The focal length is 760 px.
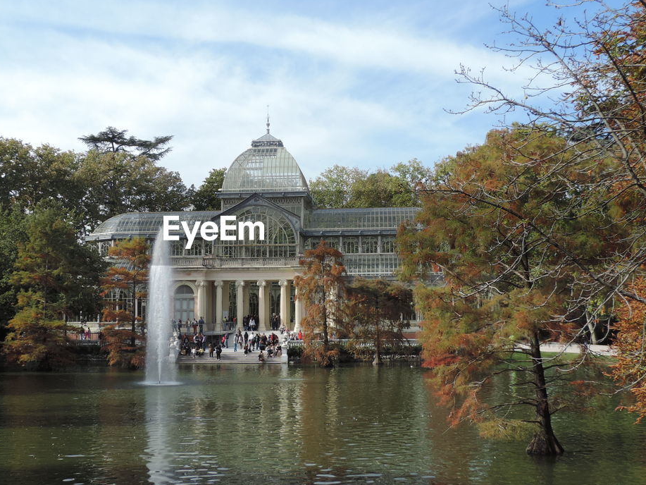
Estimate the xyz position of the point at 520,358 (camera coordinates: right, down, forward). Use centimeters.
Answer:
(1112, 655, 4379)

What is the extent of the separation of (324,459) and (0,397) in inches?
655

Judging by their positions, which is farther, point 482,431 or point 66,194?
point 66,194

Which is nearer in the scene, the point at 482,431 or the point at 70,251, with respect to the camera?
the point at 482,431

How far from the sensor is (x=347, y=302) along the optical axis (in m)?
43.2

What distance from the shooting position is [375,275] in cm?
6030

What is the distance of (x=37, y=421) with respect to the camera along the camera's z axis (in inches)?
873

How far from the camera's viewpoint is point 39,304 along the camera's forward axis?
41541mm

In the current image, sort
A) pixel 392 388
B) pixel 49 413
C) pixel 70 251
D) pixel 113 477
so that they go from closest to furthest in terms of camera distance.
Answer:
1. pixel 113 477
2. pixel 49 413
3. pixel 392 388
4. pixel 70 251

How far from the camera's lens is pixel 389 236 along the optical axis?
61.7m

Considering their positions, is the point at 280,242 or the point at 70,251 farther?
the point at 280,242

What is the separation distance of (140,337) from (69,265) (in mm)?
5895

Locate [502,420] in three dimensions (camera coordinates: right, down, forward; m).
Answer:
(4.03, 4.00, 17.43)

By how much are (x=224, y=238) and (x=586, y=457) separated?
45.5m

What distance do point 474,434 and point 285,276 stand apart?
40.1 metres

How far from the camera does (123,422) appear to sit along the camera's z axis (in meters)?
22.1

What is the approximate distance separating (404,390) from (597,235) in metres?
14.9

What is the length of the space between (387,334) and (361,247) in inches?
761

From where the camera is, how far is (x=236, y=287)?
61.9m

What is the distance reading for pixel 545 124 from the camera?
773 centimetres

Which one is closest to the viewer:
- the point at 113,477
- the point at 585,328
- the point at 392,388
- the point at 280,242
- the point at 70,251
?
the point at 585,328

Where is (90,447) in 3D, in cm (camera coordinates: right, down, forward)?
(-563, 497, 1810)

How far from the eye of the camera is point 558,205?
17.0 meters
